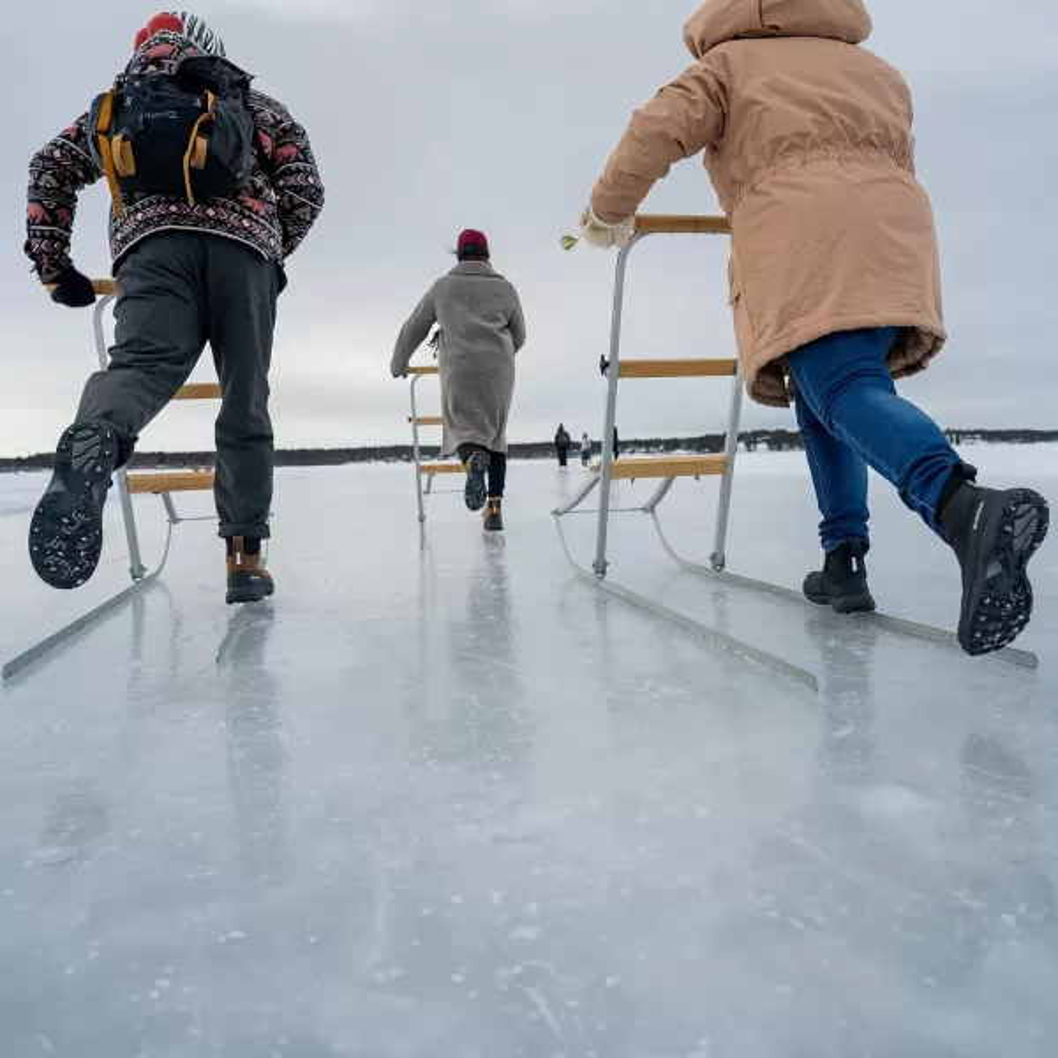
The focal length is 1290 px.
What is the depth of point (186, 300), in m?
3.200
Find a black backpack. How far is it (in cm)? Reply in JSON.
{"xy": [175, 133], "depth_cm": 302.5}
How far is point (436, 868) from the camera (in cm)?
191.5
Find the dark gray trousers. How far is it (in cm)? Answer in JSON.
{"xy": [177, 337], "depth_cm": 315.2}
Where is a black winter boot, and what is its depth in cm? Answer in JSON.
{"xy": [993, 561], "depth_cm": 236.0}
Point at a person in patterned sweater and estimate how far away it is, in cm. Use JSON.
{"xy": [173, 314], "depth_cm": 315.5}
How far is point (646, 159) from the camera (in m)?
2.991
